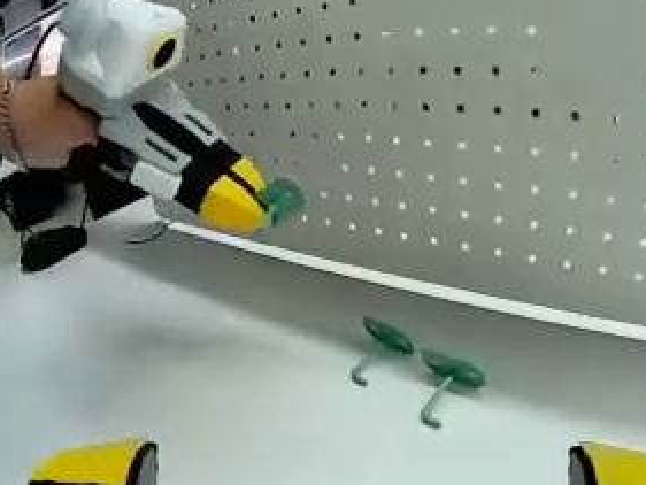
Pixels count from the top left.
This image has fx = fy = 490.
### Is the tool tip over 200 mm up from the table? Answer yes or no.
no

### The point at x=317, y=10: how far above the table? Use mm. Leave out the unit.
229

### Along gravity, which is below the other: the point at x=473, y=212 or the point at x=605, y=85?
point at x=473, y=212

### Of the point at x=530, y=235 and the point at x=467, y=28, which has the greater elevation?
point at x=467, y=28

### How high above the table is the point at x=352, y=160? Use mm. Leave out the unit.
109

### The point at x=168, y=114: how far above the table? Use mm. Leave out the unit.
174

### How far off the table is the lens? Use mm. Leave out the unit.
218

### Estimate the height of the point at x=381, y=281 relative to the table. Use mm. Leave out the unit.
0

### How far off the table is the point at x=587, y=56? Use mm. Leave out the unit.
190

